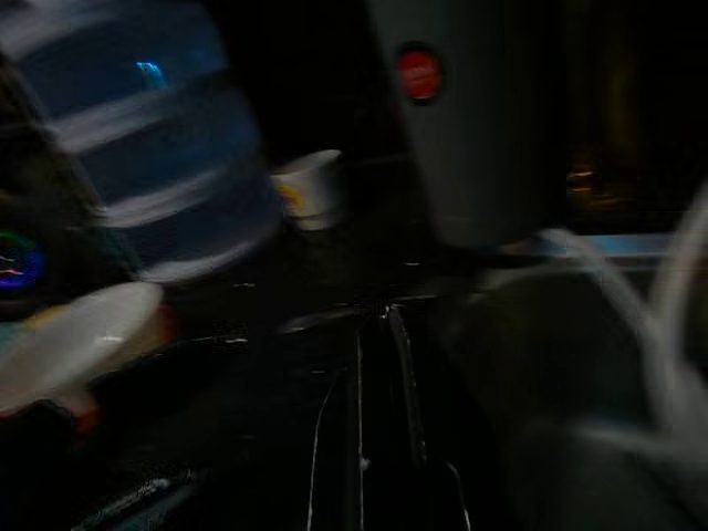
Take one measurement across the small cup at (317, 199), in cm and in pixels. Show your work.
Real span ≈ 10.1 cm
Endpoints: (303, 156), (327, 228)
Span in the image = sqrt((327 - 303)^2 + (228 - 156)^2) = 76 px
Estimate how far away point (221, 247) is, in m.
0.565
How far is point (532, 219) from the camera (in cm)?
37.1
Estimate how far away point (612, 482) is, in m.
0.384
